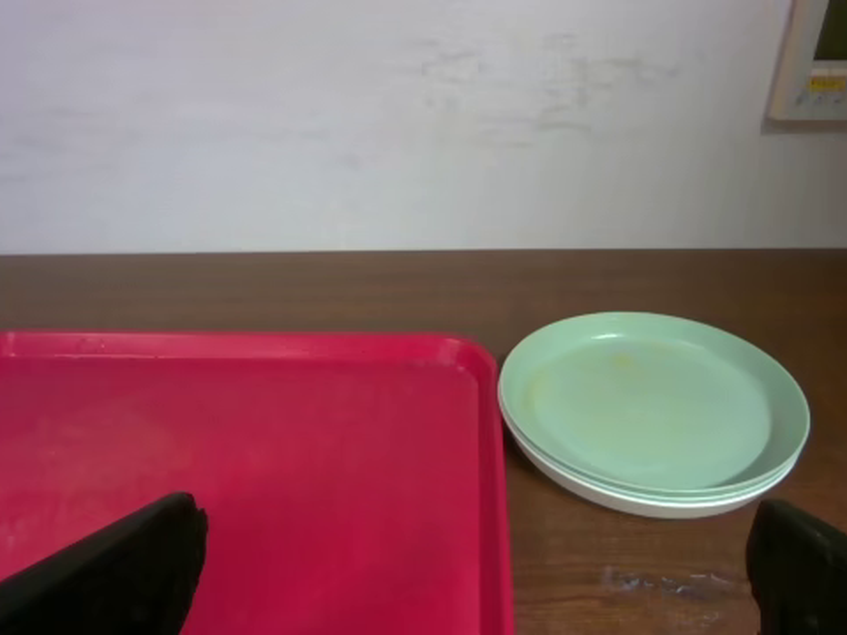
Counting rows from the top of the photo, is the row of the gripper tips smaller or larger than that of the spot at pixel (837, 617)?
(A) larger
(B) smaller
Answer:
B
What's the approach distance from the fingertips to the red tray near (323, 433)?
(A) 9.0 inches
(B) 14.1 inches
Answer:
A
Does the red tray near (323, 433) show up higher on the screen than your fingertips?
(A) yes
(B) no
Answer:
A
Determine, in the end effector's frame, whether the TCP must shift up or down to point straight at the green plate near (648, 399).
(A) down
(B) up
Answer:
A
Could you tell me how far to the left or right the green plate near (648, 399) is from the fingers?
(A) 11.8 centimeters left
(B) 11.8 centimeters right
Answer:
B
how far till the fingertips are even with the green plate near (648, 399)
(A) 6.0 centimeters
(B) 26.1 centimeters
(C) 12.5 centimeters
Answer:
B
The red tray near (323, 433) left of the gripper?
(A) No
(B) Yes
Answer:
B
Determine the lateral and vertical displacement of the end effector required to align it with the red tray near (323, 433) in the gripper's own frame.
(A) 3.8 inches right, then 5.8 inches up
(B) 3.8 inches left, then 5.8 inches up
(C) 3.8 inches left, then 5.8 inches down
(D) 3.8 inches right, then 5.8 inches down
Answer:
C
